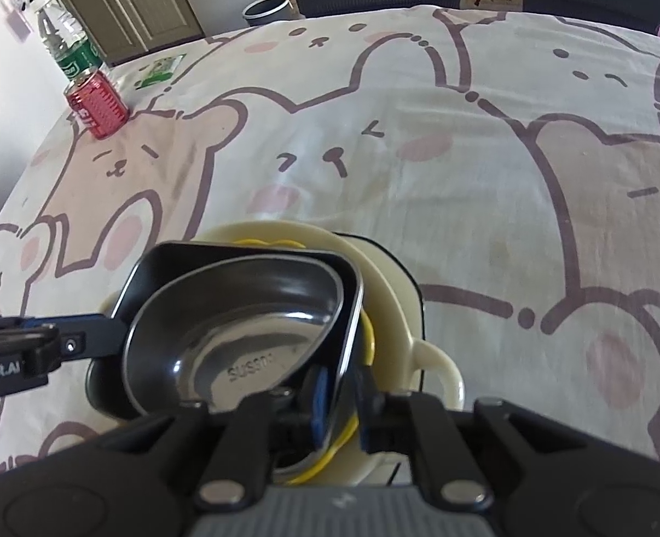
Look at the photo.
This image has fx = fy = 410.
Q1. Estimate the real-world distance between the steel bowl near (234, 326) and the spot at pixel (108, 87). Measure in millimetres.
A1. approx. 465 millimetres

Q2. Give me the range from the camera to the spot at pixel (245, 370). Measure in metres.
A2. approx. 0.177 metres

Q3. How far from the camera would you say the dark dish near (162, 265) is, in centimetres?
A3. approx. 20.0 centimetres

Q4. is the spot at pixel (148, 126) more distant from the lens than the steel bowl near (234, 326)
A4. yes

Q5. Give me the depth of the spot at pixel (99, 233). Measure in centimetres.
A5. approx. 39.4 centimetres

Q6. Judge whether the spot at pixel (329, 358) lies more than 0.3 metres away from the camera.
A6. no

